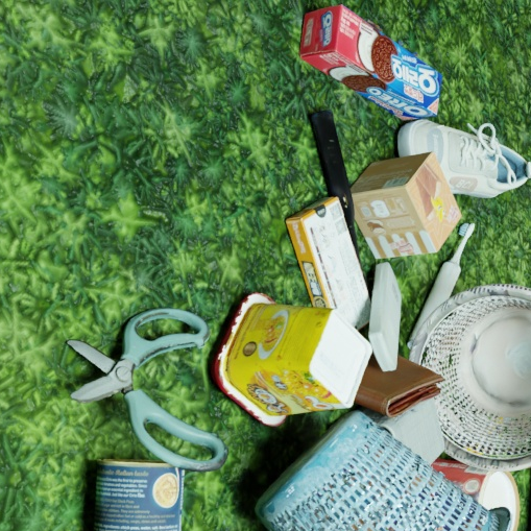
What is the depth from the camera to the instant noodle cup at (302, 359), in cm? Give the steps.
Opposite edges: (214, 358), (371, 358)
Actual size across the line of sight ≈ 15.8 cm
Apparent size = 371 − 214 = 157 px
Focal length ≈ 960 px
Depth = focal length × actual size ÷ apparent size = 960 × 15.8 ÷ 157 = 96.6 cm
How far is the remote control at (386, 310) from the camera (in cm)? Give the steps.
Opposite edges: (389, 262), (381, 369)
Actual size across the line of sight ≈ 12.7 cm
Apparent size = √((389 − 381)² + (369 − 262)²) = 107 px
Depth = focal length × actual size ÷ apparent size = 960 × 12.7 ÷ 107 = 113.9 cm
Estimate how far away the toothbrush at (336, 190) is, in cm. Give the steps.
Opposite edges: (320, 110), (356, 257)
Actual size across the line of sight ≈ 17.5 cm
Apparent size = √((356 − 320)² + (257 − 110)²) = 151 px
Depth = focal length × actual size ÷ apparent size = 960 × 17.5 ÷ 151 = 111.3 cm
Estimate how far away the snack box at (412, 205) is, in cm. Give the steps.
Opposite edges: (353, 207), (459, 208)
Actual size across the line of sight ≈ 12.7 cm
Apparent size = √((459 − 353)² + (208 − 207)²) = 106 px
Depth = focal length × actual size ÷ apparent size = 960 × 12.7 ÷ 106 = 115.0 cm
